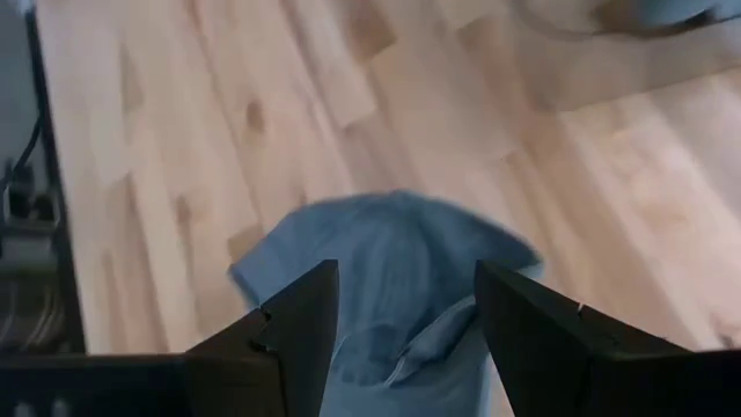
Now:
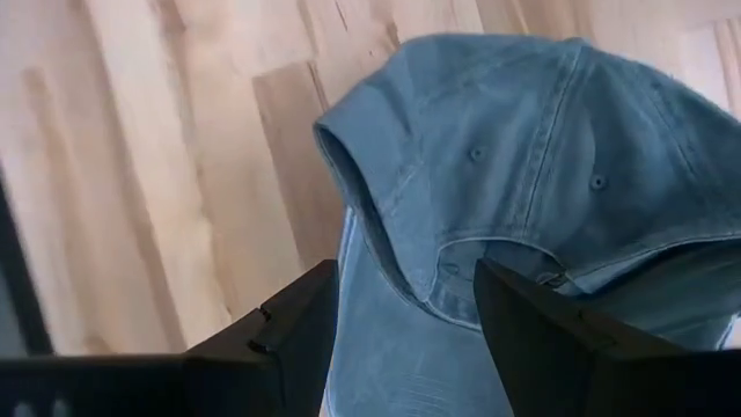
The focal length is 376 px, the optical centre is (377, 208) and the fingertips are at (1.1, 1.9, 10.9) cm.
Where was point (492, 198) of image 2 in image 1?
[372, 296]
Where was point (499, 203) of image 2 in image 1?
[376, 298]
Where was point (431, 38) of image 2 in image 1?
[309, 206]
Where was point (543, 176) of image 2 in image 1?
[401, 276]
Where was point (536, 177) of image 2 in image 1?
[398, 277]
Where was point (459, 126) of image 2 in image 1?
[343, 254]
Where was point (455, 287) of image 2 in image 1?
[353, 363]
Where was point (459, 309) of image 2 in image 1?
[356, 380]
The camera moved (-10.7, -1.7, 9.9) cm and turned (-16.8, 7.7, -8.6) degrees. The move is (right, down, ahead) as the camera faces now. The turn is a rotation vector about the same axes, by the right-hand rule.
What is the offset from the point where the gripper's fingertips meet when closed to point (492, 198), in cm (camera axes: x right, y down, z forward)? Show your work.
Match in image 1: (372, 296)
Lens distortion: small
Corrected for the turn = (372, 296) rotated by (16.8, -7.7, 8.6) degrees = (317, 179)
Parallax in x = 317 - 492 = -175 px
Pixels from centre = 317 - 377 = -60 px
Depth = (focal length * move right - pixels from centre * move ahead) / parallax = (376 * (-10.7) - (-60) * 9.9) / (-175) = (-4023.2 - (-594)) / (-175) = -3429.2 / (-175) = 19.6 cm
Right of the camera = (x - centre x) * depth / focal length = (492 - 377) * 19.6 / 376 = 6.0 cm
Down from the camera = (y - centre y) * depth / focal length = (198 - 208) * 19.6 / 376 = -0.5 cm
From the fingertips = (right, down, depth) - fingertips = (6.0, -0.5, 19.6) - (1.1, 1.9, 10.9) = (4.9, -2.4, 8.7) cm
Would the fingertips close on that exact spot? no
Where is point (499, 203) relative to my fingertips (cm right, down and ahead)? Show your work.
Match in image 1: (376, 298)
Lens distortion: small
Corrected for the turn = (376, 298) rotated by (16.8, -7.7, 8.6) degrees = (321, 182)
Parallax in x = 321 - 499 = -178 px
Pixels from centre = 321 - 377 = -56 px
Depth = (focal length * move right - pixels from centre * move ahead) / parallax = (376 * (-10.7) - (-56) * 9.9) / (-178) = (-4023.2 - (-554.4)) / (-178) = -3468.8 / (-178) = 19.5 cm
Right of the camera = (x - centre x) * depth / focal length = (499 - 377) * 19.5 / 376 = 6.3 cm
Down from the camera = (y - centre y) * depth / focal length = (203 - 208) * 19.5 / 376 = -0.3 cm
From the fingertips = (right, down, depth) - fingertips = (6.3, -0.3, 19.5) - (1.1, 1.9, 10.9) = (5.2, -2.2, 8.6) cm
Would the fingertips close on that exact spot? no
